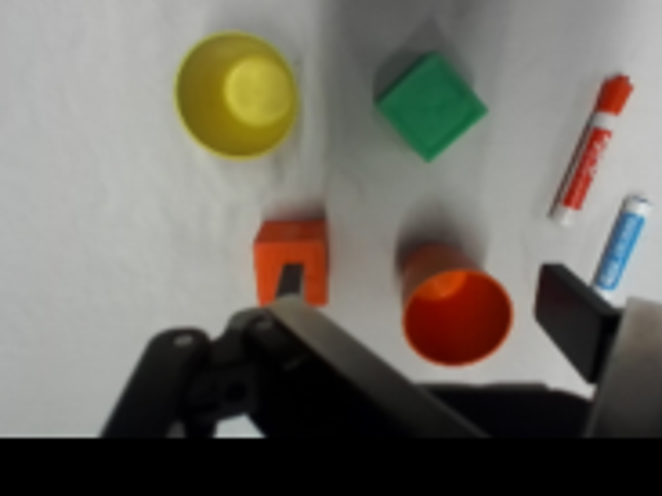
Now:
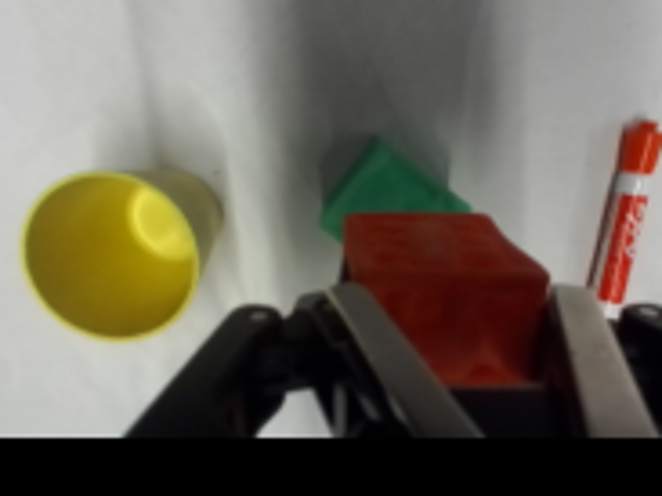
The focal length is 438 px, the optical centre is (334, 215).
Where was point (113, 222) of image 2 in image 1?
[216, 88]
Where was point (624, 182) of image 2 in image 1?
[597, 119]
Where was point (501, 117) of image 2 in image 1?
[517, 55]
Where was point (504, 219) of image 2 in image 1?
[505, 134]
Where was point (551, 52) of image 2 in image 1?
[563, 10]
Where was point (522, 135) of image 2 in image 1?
[530, 71]
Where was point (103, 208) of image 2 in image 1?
[215, 73]
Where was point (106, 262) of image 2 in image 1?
[212, 114]
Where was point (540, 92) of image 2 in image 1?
[550, 40]
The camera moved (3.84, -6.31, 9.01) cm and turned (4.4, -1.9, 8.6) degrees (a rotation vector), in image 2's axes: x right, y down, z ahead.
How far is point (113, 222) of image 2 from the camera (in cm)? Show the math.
Same point in image 1: (216, 88)
Lens distortion: small
With the camera's turn undone = (216, 88) rotated by (-4.4, 1.9, -8.6) degrees = (219, 142)
Parallax in x = 219 - 113 = 106 px
Pixels from centre = 219 - 334 = -115 px
Depth = (focal length * move right - pixels from centre * move ahead) / parallax = (438 * 3.84 - (-115) * 9.01) / 106 = (1681.92 - (-1036.15)) / 106 = 2718.07 / 106 = 25.6 cm
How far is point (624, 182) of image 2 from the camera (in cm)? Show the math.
Same point in image 1: (597, 119)
Lens distortion: small
With the camera's turn undone = (597, 119) rotated by (-4.4, 1.9, -8.6) degrees = (597, 113)
Parallax in y = 113 - 182 = -69 px
Pixels from centre = 113 - 215 = -102 px
Depth = (focal length * move down - pixels from centre * move ahead) / parallax = (438 * (-6.31) - (-102) * 9.01) / (-69) = (-2763.78 - (-919.02)) / (-69) = -1844.76 / (-69) = 26.7 cm
